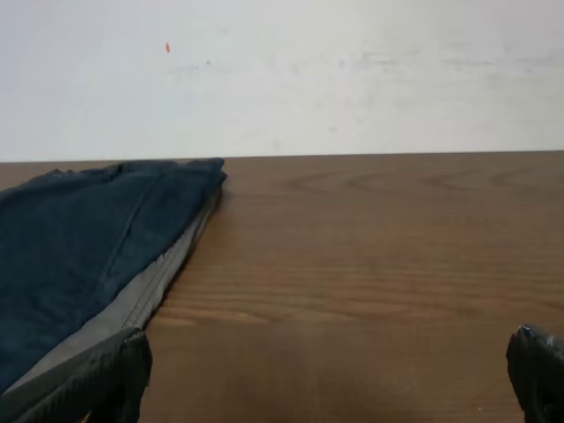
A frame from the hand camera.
Please say distance from gripper finger tip until the black garment at (60,236). Use metres.
=> 0.342 m.
